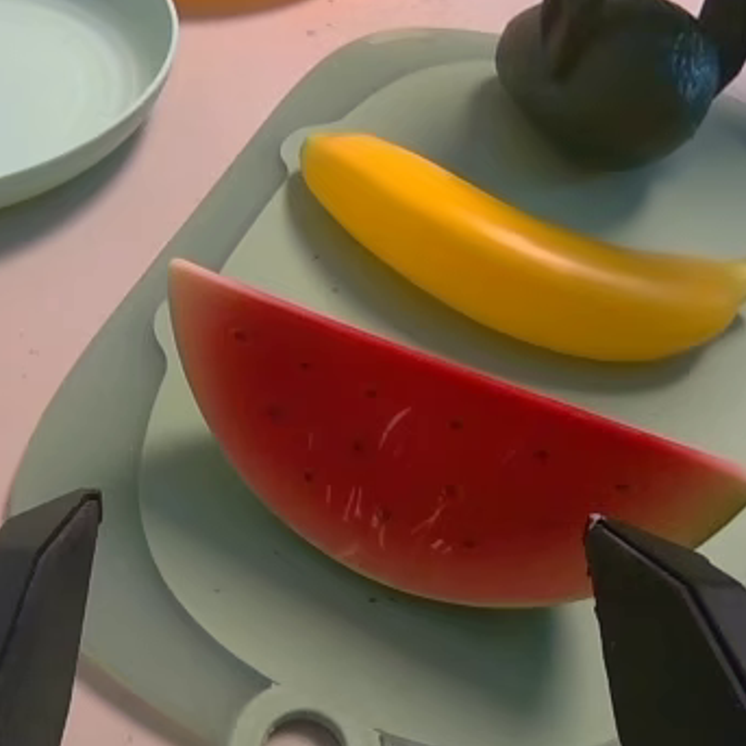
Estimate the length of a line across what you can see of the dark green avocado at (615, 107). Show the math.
Real size ≈ 5.0 cm
Opposite edges: (598, 17), (627, 166)
Size in the image = sqrt((627 - 598)^2 + (166 - 17)^2) = 152 px
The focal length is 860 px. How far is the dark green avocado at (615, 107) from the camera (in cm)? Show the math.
Depth = focal length * real size / size in the image = 860 * 5.0 / 152 = 28.3 cm
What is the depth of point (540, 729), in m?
0.188
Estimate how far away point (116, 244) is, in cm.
27.7
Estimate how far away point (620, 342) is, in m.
0.240
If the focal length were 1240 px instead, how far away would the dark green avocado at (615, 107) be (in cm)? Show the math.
Depth = focal length * real size / size in the image = 1240 * 5.0 / 152 = 40.8 cm
